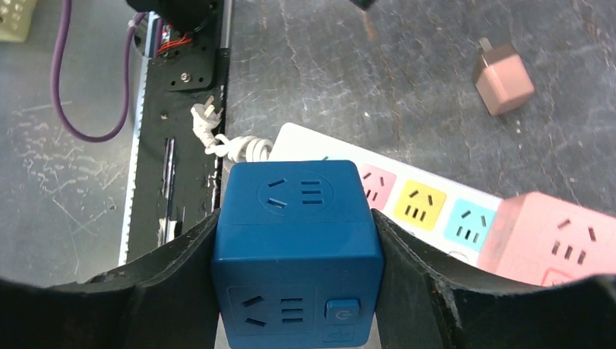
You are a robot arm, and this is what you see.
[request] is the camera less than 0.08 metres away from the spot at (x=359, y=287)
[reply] No.
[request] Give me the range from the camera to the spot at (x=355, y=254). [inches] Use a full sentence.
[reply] From where the picture was taken, the spot at (x=355, y=254) is about 4.2 inches away.
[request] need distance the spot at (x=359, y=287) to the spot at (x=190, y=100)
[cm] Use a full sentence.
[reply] The spot at (x=359, y=287) and the spot at (x=190, y=100) are 34.4 centimetres apart.
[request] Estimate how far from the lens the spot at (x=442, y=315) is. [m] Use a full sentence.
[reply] The range from the camera to the spot at (x=442, y=315) is 0.069 metres.
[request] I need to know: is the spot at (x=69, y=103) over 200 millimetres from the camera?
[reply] Yes.
